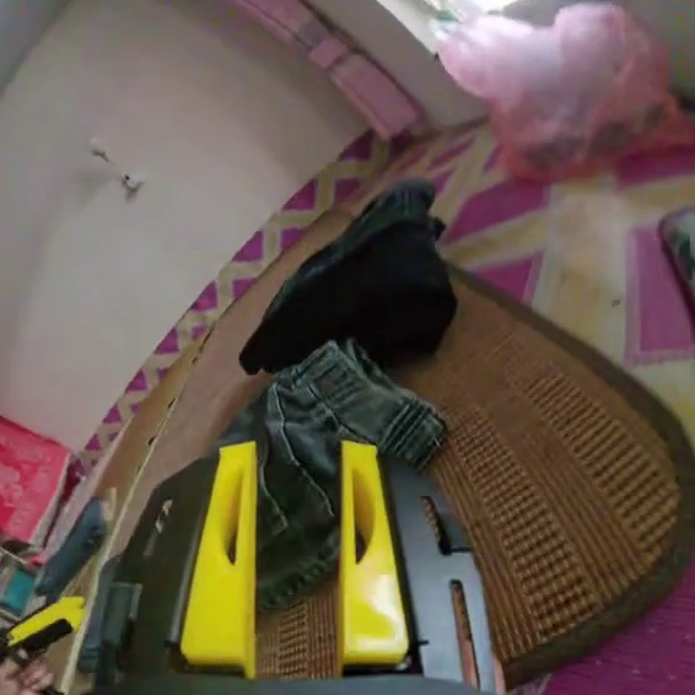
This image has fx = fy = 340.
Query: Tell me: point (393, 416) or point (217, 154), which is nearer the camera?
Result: point (393, 416)
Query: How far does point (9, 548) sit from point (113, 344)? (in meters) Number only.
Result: 2.07
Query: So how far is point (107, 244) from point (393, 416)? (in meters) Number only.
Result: 2.26
